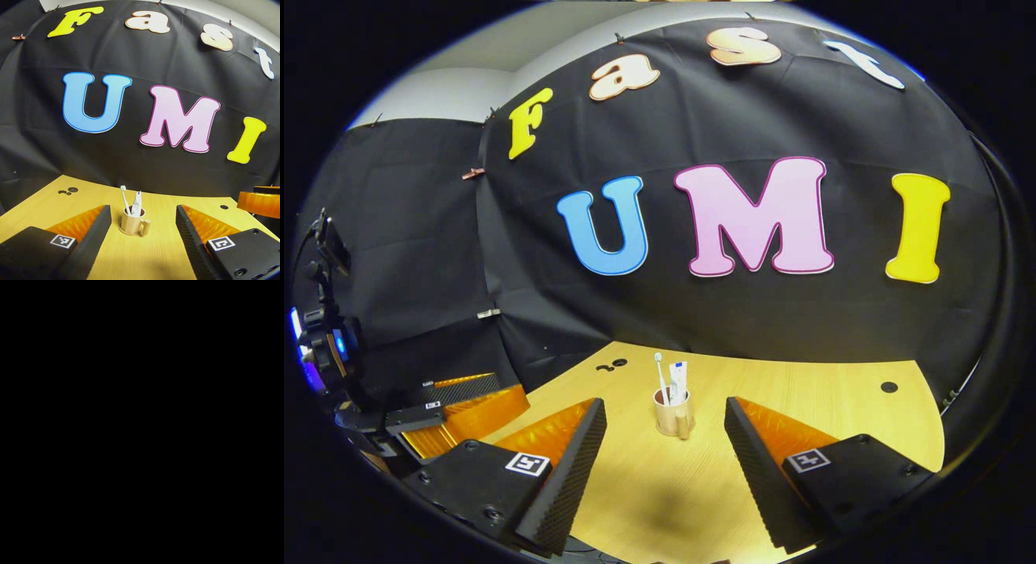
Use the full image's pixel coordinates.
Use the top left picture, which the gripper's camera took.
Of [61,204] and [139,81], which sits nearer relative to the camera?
[61,204]

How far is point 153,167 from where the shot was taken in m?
0.721

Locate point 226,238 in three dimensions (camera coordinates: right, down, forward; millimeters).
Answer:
(57, 75, 62)

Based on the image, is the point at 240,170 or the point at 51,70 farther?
the point at 240,170

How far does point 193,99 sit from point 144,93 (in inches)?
9.12

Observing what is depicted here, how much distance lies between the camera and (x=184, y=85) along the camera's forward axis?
0.620 metres

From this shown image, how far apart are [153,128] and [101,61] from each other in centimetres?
45.0

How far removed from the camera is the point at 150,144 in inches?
26.82

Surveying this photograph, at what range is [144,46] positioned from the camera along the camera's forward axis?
1.879 ft

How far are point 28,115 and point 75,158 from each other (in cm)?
40.3

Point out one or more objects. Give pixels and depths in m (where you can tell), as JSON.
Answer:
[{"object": "toothbrush", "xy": [124, 198]}, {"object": "cup", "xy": [132, 225], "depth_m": 0.412}, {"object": "desktop", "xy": [38, 208], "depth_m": 0.417}]

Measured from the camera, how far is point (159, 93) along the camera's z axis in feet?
2.061

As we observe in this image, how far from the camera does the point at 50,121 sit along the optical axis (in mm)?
658

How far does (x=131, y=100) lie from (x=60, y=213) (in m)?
0.630

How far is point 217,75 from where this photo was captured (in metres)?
0.600

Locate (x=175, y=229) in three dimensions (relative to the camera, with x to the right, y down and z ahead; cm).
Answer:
(14.1, 41.1, 46.9)

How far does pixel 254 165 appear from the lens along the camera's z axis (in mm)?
686

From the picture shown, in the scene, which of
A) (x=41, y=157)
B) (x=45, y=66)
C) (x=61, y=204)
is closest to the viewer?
(x=61, y=204)
